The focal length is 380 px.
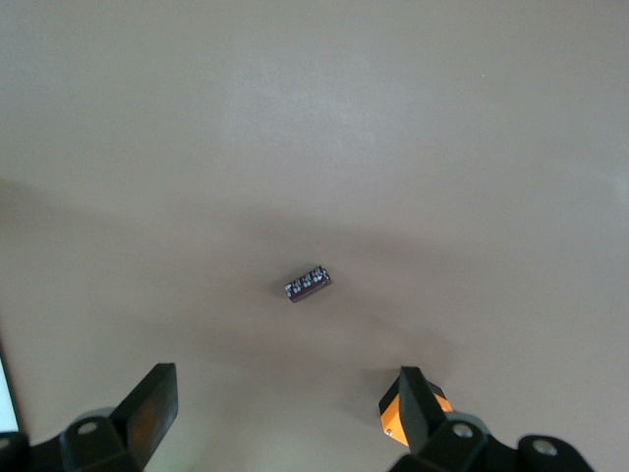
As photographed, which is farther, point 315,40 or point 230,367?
point 230,367

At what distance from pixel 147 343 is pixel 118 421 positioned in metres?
0.53

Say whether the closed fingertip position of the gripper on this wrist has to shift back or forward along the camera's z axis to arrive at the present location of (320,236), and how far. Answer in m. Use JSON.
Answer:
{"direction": "forward", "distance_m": 0.383}

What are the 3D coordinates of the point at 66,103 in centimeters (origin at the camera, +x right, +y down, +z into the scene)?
(-34.7, -18.5, 52.1)

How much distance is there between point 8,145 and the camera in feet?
1.75

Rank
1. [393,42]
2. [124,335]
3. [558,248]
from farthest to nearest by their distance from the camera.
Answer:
[124,335]
[558,248]
[393,42]

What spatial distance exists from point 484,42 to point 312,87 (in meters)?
0.23

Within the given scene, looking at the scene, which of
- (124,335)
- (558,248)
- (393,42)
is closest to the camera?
(393,42)

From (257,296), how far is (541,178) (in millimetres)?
436

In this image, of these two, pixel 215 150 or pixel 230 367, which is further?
pixel 230 367

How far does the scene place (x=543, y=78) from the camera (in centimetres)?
49.6

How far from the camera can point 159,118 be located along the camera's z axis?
521 mm

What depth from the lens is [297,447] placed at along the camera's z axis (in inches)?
24.28

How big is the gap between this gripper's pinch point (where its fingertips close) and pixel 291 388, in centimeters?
46.8

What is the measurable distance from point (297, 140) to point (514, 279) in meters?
0.37

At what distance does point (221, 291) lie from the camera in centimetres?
56.8

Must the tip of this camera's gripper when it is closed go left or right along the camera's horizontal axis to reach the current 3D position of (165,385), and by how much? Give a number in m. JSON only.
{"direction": "left", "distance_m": 0.045}

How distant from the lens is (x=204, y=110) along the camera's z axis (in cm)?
51.7

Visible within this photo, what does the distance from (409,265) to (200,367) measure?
35.8cm

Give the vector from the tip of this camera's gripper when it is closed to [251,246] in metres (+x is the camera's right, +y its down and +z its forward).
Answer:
(-0.085, -0.047, 0.389)

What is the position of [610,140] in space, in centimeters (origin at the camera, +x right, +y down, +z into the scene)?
(39.7, -13.2, 50.9)

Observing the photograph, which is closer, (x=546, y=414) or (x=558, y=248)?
(x=558, y=248)

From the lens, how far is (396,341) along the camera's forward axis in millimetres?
575

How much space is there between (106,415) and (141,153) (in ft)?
1.58

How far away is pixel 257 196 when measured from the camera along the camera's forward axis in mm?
538

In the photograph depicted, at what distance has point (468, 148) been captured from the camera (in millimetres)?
517

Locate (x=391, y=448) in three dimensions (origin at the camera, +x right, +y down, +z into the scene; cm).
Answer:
(12.1, 34.3, 61.2)
